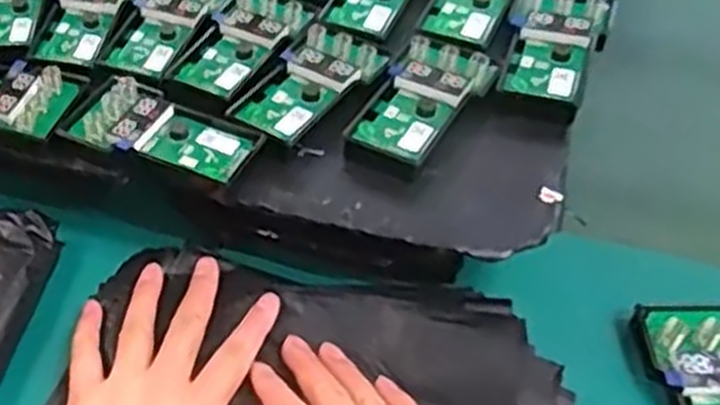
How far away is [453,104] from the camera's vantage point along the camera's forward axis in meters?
0.563

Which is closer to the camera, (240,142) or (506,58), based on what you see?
(240,142)

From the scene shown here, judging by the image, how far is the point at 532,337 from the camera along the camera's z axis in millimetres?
538

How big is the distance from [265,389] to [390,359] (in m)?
0.075

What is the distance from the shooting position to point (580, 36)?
0.610m

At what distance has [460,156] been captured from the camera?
1.822ft

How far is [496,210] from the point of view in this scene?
0.517 m

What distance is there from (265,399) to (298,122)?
0.170m

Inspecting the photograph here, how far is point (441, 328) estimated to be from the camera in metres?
0.516

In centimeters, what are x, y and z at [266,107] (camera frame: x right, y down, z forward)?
(-6.0, -5.9, 54.8)

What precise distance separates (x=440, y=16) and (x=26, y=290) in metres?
0.336

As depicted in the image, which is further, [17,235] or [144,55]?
[144,55]

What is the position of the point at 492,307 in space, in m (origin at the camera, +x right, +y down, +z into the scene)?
(0.070, 0.058, 0.521)

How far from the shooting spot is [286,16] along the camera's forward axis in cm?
60.9

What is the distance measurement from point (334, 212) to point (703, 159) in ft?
1.119

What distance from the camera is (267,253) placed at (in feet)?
1.830

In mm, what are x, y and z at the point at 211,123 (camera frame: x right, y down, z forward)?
(-92, -48, 533)

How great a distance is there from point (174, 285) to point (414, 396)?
15.3 centimetres

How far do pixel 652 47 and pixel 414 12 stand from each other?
9.02 inches

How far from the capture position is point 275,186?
1.683 feet
